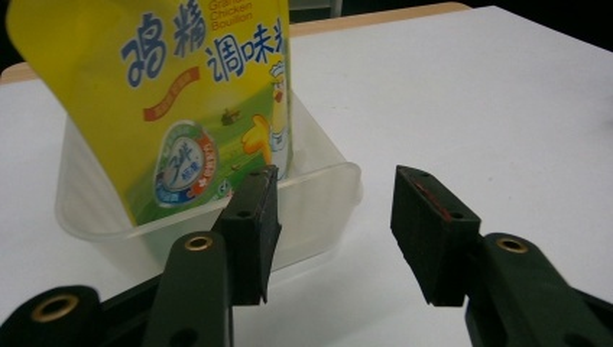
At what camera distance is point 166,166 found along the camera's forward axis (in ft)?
0.458

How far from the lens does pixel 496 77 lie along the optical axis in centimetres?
40.1

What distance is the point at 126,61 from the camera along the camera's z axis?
0.346ft

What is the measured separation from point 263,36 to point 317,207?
0.305ft

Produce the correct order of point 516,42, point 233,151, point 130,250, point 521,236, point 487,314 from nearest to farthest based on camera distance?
point 487,314 < point 130,250 < point 233,151 < point 521,236 < point 516,42

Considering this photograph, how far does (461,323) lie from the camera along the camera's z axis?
186 millimetres

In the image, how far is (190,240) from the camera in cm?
7.1

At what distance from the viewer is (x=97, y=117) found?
100 mm

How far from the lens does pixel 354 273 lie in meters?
0.205

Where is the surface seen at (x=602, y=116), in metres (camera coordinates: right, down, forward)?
(0.335, -0.064, 0.350)

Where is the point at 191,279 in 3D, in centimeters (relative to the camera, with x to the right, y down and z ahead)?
(-2.1, 2.0, 5.9)

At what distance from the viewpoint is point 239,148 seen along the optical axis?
0.171 metres

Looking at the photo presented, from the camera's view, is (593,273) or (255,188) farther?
(593,273)

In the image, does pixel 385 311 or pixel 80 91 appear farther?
pixel 385 311

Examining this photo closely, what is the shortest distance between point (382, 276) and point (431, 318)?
0.120 ft

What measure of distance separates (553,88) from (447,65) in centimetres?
12.9

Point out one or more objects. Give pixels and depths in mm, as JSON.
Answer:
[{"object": "pouch", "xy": [179, 93], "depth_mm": 137}, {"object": "tub", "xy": [318, 195], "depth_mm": 156}]

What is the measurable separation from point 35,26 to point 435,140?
301 mm
